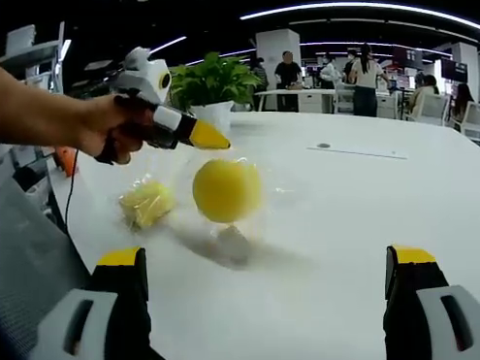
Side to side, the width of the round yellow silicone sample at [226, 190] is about 83 millimeters.
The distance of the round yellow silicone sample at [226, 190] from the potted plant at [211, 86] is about 573 millimeters.
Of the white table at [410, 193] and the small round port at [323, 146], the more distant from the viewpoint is the small round port.
